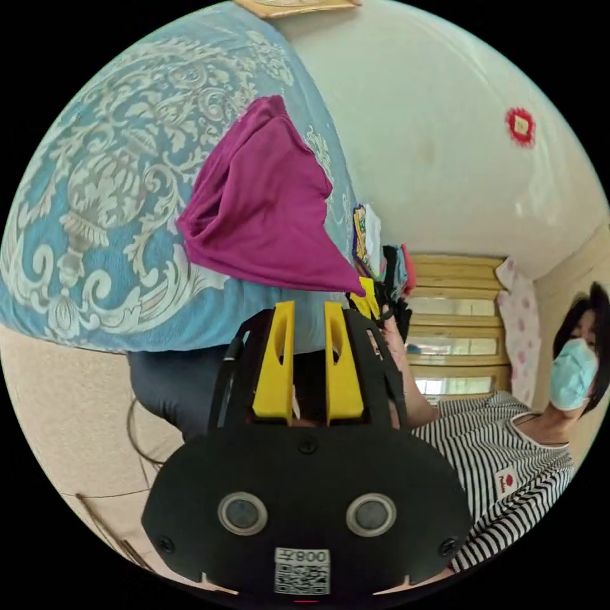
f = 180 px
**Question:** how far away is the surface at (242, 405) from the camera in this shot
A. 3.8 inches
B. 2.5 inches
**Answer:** B

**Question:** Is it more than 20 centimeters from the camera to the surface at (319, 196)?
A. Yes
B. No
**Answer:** A

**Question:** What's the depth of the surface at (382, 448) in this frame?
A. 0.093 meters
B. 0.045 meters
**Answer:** B

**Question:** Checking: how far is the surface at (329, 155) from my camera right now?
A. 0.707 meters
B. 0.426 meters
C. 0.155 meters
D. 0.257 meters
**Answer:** A

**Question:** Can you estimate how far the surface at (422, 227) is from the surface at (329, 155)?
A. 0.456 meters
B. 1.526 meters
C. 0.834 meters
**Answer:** B

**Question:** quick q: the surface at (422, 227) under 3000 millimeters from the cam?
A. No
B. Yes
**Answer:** B

